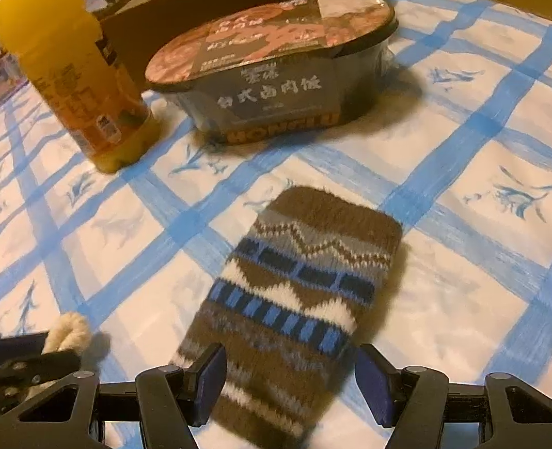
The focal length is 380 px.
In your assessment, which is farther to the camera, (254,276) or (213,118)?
(213,118)

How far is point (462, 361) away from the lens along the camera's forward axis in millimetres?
172

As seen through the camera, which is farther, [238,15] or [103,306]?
[238,15]

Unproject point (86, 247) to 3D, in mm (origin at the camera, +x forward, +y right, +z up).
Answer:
(313, -168, -17)

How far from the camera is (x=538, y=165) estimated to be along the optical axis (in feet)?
0.766

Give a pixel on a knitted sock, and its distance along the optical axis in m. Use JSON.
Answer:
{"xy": [297, 310], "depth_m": 0.195}

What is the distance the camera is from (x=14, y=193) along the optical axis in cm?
43.0

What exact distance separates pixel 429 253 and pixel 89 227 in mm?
287

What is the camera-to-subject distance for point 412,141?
0.923 feet

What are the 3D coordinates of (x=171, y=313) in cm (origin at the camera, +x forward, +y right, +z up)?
(24.4, -7.0, -5.8)

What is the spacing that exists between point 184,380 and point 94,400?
26 millimetres

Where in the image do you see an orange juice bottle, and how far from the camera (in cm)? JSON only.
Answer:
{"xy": [70, 73], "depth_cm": 29.5}

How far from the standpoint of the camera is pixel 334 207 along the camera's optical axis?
0.744 feet

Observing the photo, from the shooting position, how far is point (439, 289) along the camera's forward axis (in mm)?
202

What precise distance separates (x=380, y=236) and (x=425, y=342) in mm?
62

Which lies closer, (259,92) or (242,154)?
(259,92)

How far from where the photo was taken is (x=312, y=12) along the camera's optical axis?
293mm

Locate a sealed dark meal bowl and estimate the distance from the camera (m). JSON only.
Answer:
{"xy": [277, 67], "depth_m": 0.259}

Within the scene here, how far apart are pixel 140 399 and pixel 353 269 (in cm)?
13.7

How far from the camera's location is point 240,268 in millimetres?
219
